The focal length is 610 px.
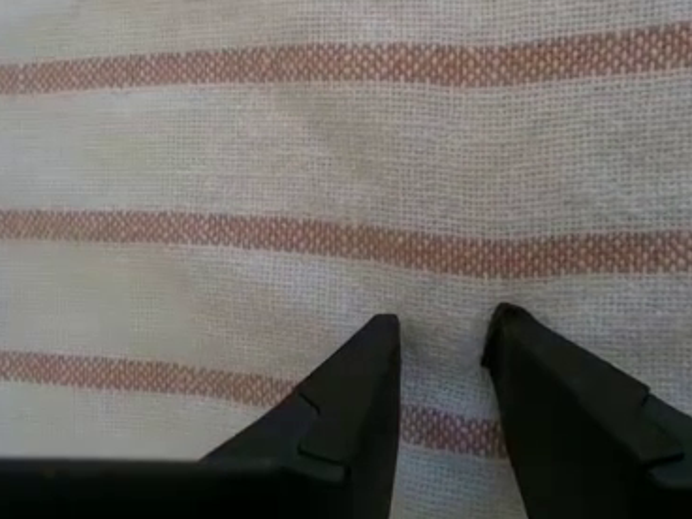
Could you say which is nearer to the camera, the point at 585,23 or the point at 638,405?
the point at 638,405

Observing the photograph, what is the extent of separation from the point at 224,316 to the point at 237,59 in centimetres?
5.0

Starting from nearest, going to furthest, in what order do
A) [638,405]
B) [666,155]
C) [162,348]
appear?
[638,405]
[666,155]
[162,348]

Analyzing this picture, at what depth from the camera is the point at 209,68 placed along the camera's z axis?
0.119 metres

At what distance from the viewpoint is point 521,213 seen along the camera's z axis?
104 millimetres

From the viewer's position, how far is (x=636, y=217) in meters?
0.098

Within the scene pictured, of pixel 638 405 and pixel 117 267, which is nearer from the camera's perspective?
pixel 638 405

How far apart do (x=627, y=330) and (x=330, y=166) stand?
59 mm

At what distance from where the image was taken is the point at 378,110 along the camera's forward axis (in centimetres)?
11.0

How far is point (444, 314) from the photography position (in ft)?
0.357

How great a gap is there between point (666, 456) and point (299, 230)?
75 millimetres

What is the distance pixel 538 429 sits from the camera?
81mm

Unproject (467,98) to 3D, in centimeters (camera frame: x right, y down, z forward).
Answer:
(2.1, -2.8, 10.5)

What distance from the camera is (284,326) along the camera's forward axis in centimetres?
11.7

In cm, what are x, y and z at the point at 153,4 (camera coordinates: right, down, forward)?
(-3.8, -5.1, 12.1)

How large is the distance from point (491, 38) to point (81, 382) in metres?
0.107

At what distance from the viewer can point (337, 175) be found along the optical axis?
4.48 inches

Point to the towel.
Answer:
(444,252)
